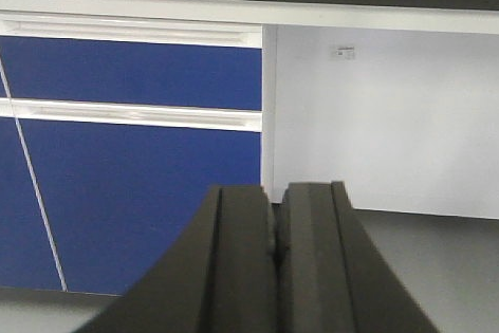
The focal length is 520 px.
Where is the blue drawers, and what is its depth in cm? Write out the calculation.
Position in the image: (127, 73)
Edge pixels: (4, 67), (261, 79)
Apparent size = √((261 − 4)² + (79 − 67)²) = 257 px
Physical size ≈ 38.5 cm
Distance = focal length × physical size / apparent size = 520 × 38.5 / 257 = 77.9 cm
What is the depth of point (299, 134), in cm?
118.4
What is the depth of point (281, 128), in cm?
118.3
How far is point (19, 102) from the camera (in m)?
0.814
